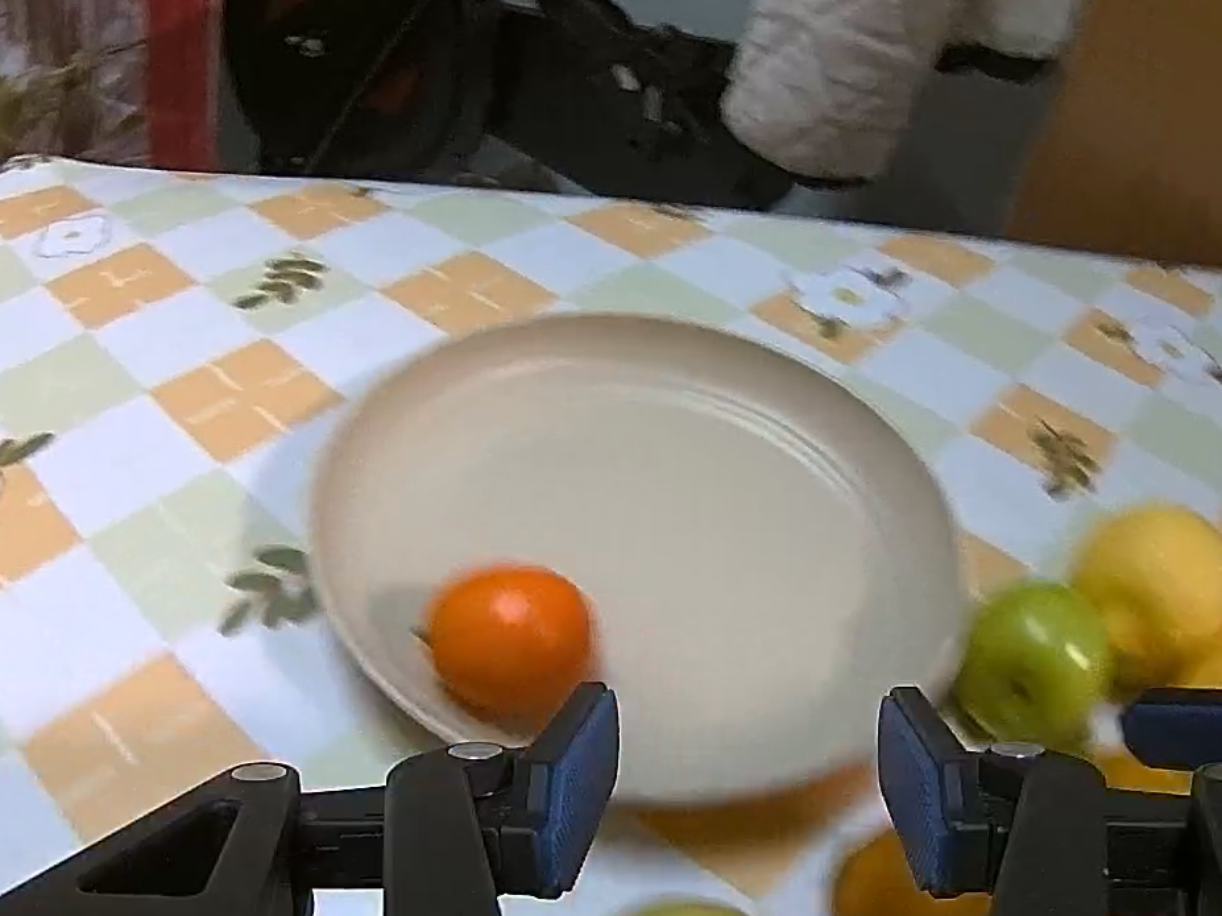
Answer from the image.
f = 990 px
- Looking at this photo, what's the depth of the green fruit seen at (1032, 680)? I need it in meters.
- 0.258 meters.
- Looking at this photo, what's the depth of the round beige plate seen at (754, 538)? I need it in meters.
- 0.317 meters.
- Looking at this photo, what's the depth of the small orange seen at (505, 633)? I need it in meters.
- 0.233 meters.
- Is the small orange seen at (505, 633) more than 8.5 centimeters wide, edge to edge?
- No.
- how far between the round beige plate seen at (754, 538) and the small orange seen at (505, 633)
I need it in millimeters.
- 106 millimeters.
